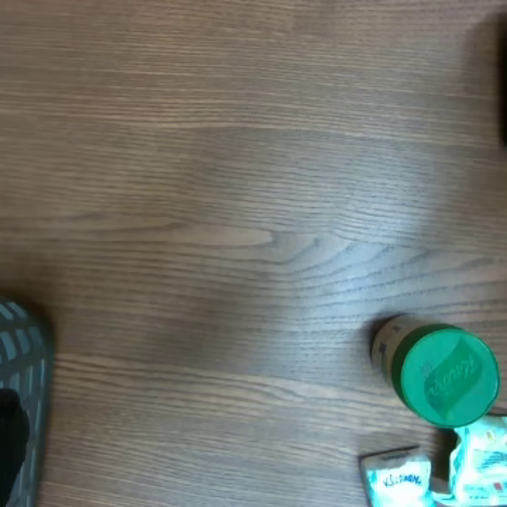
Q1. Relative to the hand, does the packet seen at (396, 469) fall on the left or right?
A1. Right.

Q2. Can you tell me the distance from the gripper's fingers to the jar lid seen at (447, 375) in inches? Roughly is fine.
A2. 10 in.

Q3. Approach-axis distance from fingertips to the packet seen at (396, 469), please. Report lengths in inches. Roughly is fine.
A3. 7 in.

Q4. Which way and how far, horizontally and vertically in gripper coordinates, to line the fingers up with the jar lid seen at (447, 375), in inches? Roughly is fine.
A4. Right 5 in, then down 5 in.

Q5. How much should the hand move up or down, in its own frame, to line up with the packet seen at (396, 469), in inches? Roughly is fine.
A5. Down 9 in.

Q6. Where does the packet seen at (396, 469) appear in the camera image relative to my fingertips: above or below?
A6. Below.

